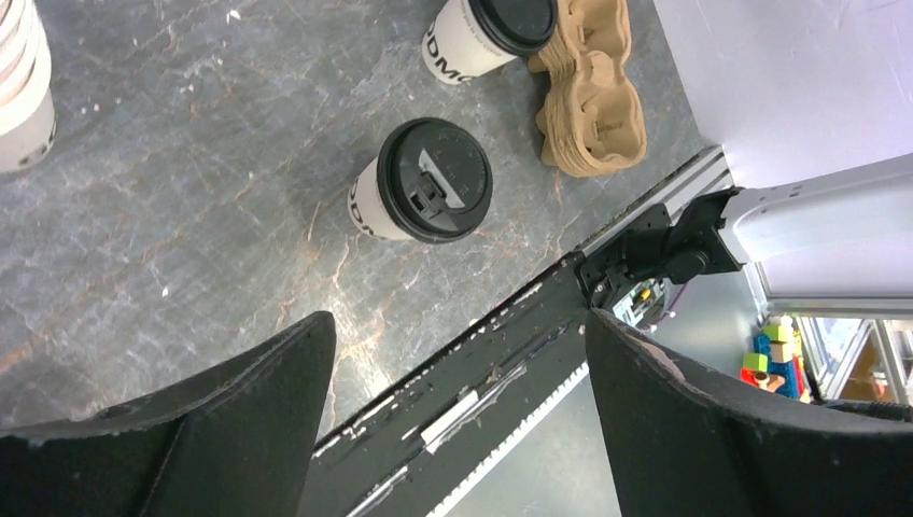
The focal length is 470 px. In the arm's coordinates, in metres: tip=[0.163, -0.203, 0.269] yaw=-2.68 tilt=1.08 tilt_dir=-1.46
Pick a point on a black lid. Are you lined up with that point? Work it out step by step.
Black lid: at (432, 162)
Spot straight below the gripper: (281, 312)
Offset right in the picture ≈ 0.071 m
Offset up in the picture ≈ 0.102 m
Picture right, in the arm's axes = (cos(yaw), sin(yaw)) = (cos(-2.68), sin(-2.68)) = (-0.895, -0.445)
Picture up, in the arm's axes = (-sin(yaw), cos(yaw)) = (0.445, -0.895)
Move = offset right × picture right + offset up × picture up = 0.071 × (-0.895, -0.445) + 0.102 × (0.445, -0.895) = (-0.018, -0.123) m
Target = tip + move = (0.163, -0.203) + (-0.018, -0.123) = (0.145, -0.326) m
Length of the move = √((-0.018)² + (-0.123)²) = 0.124 m
Lined up (within 0.02 m)? 0.124 ≥ 0.02, so no
